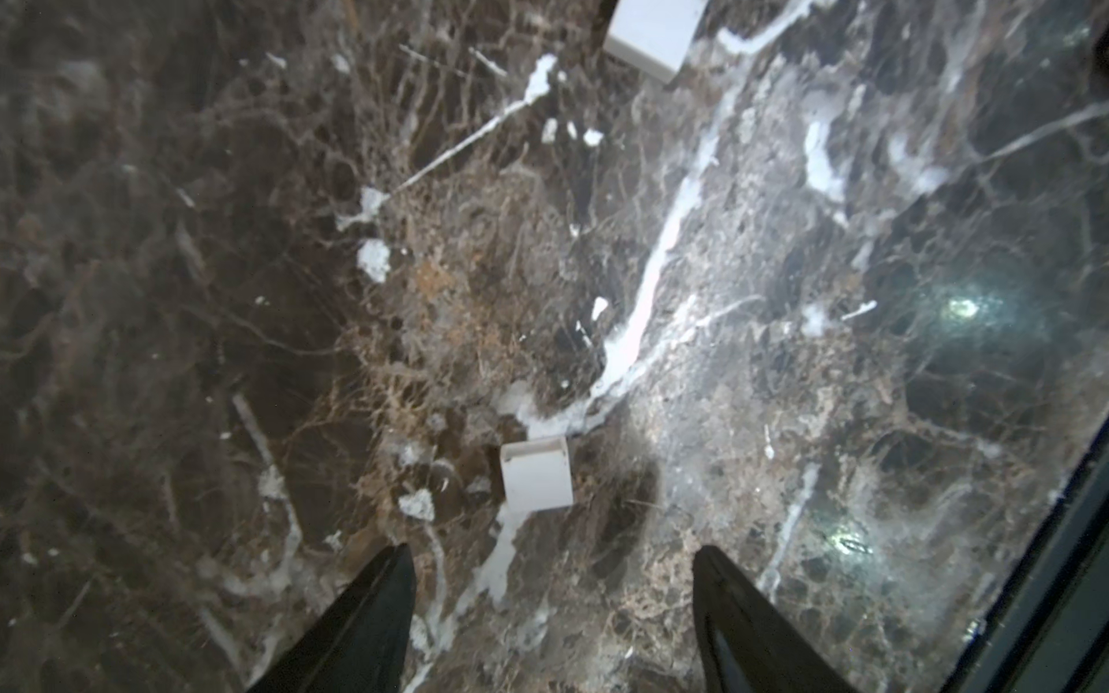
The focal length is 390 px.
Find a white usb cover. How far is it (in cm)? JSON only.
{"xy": [537, 460], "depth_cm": 10.6}
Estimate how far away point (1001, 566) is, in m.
0.128
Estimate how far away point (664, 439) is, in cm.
11.1
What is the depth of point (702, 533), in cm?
11.7
